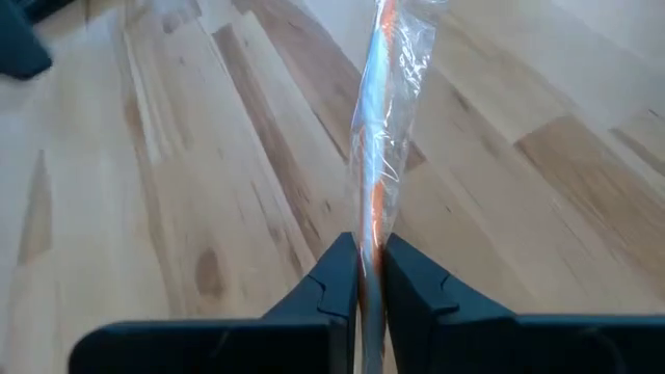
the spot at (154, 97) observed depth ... 30 cm
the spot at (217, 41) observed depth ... 31 cm
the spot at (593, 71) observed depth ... 20 cm
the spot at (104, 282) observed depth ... 23 cm
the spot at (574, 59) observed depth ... 20 cm
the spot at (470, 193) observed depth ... 19 cm
